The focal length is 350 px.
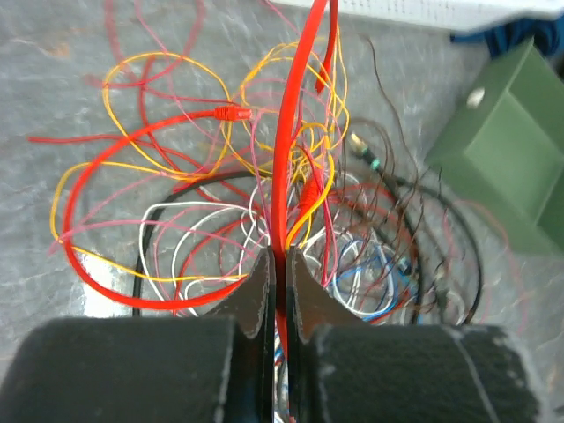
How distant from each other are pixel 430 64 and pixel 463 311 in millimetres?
308

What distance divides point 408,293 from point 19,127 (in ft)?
1.319

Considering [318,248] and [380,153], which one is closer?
[318,248]

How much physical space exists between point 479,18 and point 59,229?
483 mm

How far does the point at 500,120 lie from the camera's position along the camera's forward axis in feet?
1.516

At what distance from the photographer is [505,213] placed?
40.0 cm

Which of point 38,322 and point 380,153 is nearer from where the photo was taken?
point 38,322

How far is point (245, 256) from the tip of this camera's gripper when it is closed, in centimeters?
18.8

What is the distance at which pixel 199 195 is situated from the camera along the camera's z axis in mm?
323

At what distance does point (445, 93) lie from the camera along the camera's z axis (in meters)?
0.436

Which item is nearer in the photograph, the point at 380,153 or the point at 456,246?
the point at 380,153

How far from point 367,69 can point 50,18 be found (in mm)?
315

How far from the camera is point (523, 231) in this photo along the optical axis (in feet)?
1.326

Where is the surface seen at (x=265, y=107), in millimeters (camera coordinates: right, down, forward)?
(-22, -107, 353)

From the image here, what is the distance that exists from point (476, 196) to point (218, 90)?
315 millimetres

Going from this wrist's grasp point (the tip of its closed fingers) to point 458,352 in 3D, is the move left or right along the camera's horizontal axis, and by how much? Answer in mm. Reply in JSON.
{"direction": "right", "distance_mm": 18}

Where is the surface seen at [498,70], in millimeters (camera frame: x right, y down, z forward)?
(258, -174, 418)

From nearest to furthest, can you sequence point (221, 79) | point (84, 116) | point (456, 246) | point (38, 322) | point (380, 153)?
point (38, 322) < point (84, 116) < point (221, 79) < point (380, 153) < point (456, 246)

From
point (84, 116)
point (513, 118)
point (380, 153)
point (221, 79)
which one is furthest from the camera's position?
point (513, 118)

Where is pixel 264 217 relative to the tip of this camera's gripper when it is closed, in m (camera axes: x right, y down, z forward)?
(-0.020, -0.014, 0.190)

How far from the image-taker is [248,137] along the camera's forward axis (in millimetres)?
344

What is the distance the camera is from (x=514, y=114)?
1.550 ft

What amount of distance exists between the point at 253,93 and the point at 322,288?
0.293 metres

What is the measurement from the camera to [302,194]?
34.5 cm

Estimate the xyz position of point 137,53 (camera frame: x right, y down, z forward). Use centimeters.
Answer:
(-13.7, -14.7, 31.6)

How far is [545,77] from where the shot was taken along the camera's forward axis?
426mm

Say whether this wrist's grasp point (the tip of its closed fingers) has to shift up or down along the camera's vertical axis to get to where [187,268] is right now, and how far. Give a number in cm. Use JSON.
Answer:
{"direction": "down", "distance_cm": 3.2}
